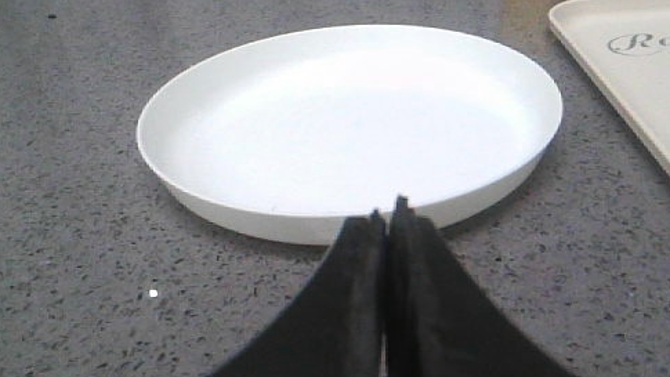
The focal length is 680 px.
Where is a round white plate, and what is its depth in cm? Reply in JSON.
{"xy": [347, 129], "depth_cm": 32.3}
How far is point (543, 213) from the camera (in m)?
0.256
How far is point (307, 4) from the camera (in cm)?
52.0
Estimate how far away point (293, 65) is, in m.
0.383
